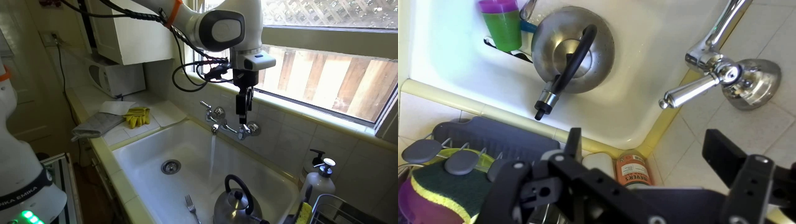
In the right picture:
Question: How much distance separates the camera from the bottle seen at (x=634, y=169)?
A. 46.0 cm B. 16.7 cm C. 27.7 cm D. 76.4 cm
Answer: A. 46.0 cm

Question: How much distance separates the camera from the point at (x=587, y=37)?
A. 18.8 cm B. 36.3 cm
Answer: B. 36.3 cm

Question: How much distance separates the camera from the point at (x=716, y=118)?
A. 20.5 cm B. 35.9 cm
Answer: B. 35.9 cm

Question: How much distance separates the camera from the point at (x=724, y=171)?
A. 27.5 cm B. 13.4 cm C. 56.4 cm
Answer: B. 13.4 cm

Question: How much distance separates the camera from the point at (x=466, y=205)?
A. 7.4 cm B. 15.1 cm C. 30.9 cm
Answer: C. 30.9 cm

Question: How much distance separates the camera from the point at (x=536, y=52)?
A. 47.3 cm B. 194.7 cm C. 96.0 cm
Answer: A. 47.3 cm

